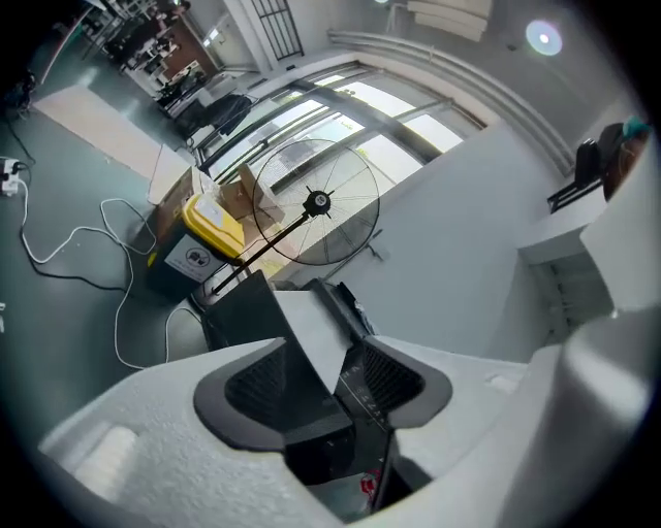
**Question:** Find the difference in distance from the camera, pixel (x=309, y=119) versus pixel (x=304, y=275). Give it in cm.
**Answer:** 90.9 cm

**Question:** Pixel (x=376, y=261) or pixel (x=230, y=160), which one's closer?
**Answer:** Pixel (x=376, y=261)

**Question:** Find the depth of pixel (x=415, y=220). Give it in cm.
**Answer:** 113.2 cm

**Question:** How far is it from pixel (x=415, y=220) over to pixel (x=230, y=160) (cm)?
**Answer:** 304.4 cm

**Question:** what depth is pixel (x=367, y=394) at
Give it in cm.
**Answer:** 30.6 cm

